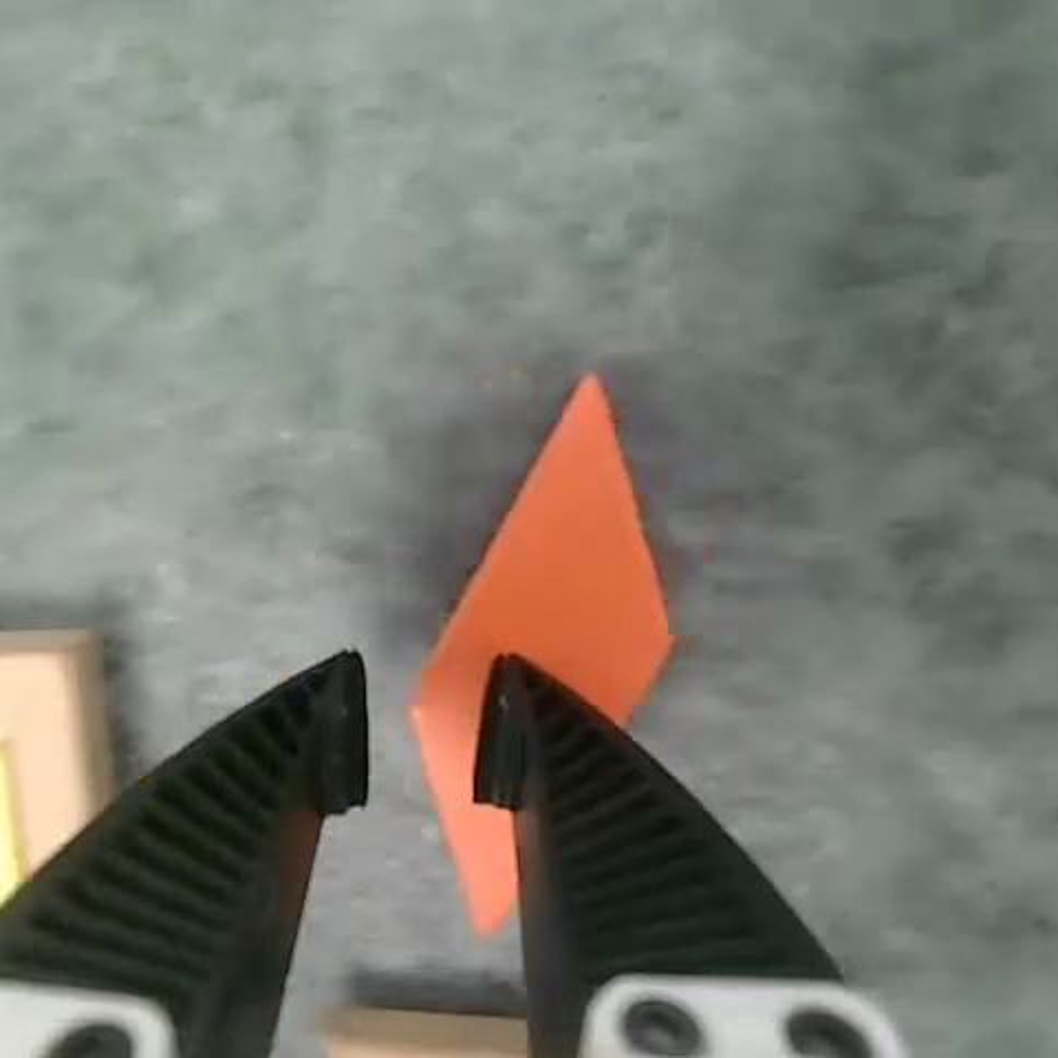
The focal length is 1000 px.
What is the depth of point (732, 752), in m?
0.13
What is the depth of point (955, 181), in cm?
11.6
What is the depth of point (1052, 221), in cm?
11.6
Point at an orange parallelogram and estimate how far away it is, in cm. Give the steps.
Pixel: (563, 591)
Opposite edges: (454, 608), (634, 707)
Apparent size = √((634 - 454)² + (707 - 608)²) = 205 px
Real size ≈ 2.7 cm
Depth = focal length · real size / apparent size = 1000 · 2.7 / 205 = 13.2 cm
